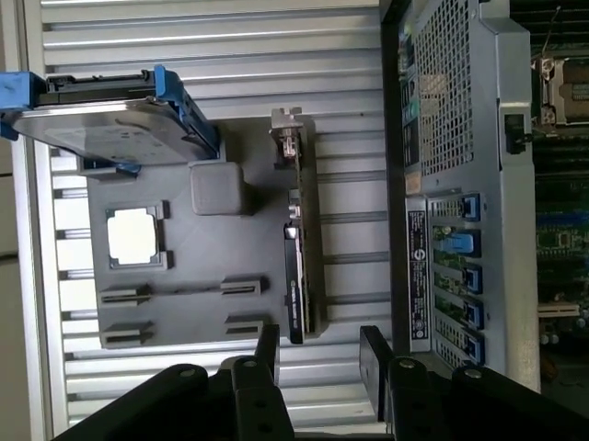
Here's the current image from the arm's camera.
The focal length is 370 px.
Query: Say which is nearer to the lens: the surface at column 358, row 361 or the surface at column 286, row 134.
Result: the surface at column 286, row 134
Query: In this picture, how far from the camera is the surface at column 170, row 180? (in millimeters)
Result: 339 mm
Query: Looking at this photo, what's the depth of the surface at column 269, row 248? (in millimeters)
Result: 342 mm
